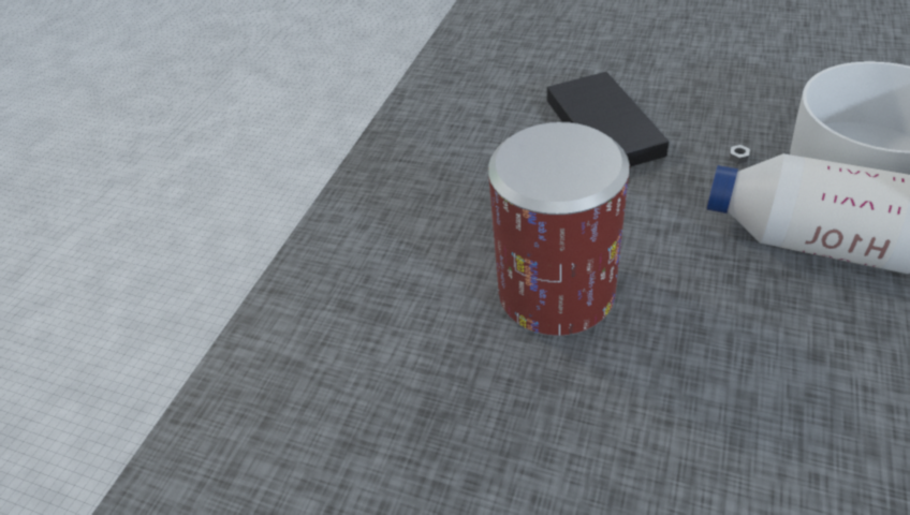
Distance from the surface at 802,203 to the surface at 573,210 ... 0.163 m
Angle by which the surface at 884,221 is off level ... 51°
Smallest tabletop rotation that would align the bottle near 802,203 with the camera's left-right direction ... 24°
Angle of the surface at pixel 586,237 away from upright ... 0°
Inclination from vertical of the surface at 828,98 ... 4°
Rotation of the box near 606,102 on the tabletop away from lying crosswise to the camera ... 73°
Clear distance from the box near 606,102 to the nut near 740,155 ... 0.045 m
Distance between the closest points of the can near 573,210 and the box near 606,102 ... 0.084 m
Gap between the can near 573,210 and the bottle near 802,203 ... 0.074 m
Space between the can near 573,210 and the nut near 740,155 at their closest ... 0.148 m
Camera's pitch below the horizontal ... 46°
